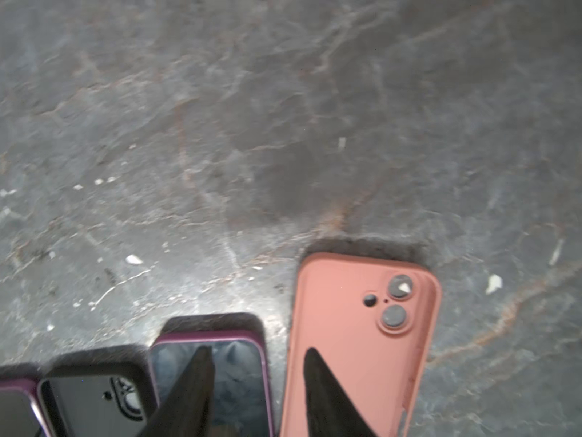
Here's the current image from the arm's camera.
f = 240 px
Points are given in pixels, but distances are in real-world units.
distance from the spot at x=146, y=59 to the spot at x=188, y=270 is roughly 110 millimeters
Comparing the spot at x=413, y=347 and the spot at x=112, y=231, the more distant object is the spot at x=413, y=347.
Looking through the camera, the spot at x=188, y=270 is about 141 millimeters away.
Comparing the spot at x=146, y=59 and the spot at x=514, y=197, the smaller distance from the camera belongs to the spot at x=146, y=59.
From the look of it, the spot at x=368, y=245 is 146 millimeters from the camera.
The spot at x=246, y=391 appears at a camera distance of 156 millimeters.
